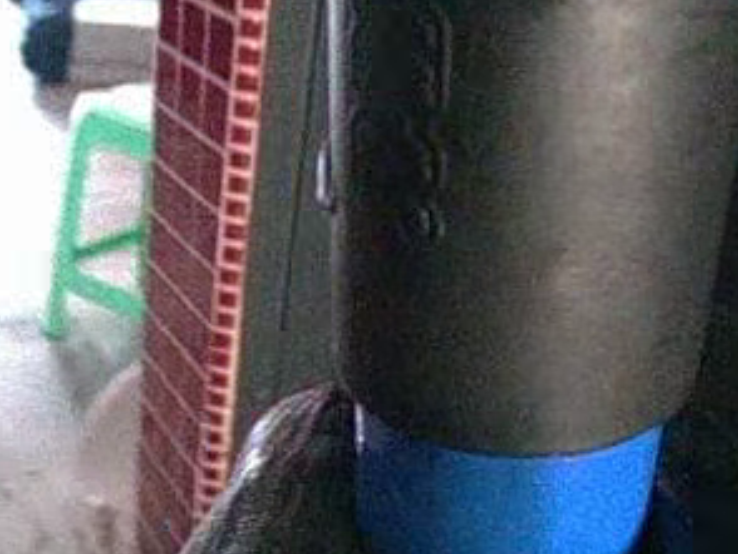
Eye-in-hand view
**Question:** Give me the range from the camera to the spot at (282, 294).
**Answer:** The depth is 33.8 in.

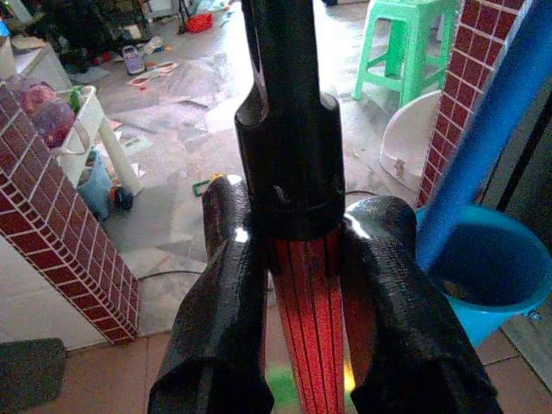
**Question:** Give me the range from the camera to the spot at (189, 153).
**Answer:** The depth is 56.1 in.

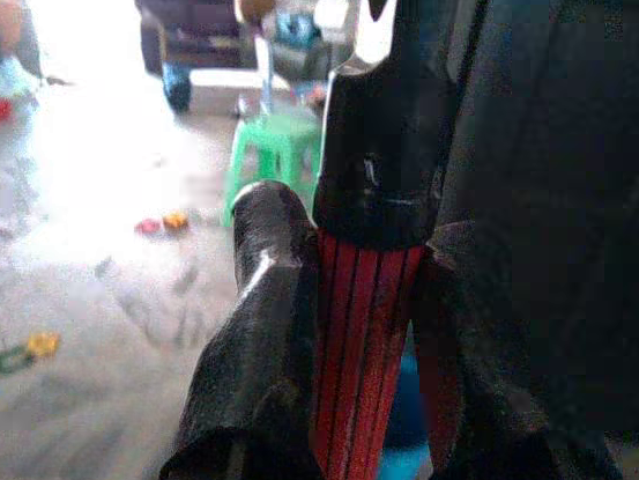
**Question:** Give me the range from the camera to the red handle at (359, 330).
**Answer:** The depth is 3.5 in.

